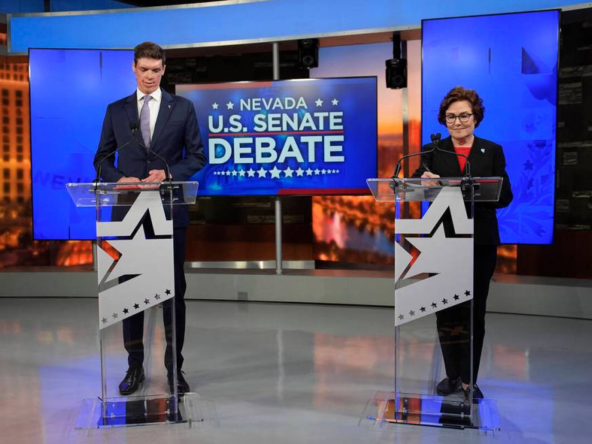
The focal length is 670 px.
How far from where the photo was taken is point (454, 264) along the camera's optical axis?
9.00 ft

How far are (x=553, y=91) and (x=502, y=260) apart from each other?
1.90 m

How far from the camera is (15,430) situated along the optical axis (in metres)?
2.78

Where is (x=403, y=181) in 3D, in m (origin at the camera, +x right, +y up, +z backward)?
(0.43, 0.16, -2.72)

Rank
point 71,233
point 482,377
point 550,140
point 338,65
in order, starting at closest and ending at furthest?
point 482,377, point 550,140, point 71,233, point 338,65

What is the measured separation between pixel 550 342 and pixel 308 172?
2.48 meters

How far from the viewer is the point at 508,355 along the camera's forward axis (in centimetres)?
400

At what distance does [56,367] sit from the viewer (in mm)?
3805

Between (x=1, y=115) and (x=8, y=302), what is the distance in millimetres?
2145

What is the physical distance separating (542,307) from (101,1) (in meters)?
5.83

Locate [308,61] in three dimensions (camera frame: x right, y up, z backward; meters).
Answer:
(0.11, 1.42, -5.92)

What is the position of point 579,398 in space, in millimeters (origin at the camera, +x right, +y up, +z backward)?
(1344, -835, -3185)

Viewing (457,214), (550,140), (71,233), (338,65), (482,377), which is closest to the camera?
(457,214)

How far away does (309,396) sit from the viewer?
3229mm

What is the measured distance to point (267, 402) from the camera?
3.13m

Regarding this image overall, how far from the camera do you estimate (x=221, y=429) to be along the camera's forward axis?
277 cm

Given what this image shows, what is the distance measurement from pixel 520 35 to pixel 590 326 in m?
2.21

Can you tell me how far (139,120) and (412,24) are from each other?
10.3 feet

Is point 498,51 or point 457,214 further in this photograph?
point 498,51

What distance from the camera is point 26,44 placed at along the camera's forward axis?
20.8ft

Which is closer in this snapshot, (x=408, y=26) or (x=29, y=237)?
(x=408, y=26)

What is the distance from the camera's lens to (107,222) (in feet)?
9.12

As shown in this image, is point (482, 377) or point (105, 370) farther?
point (482, 377)
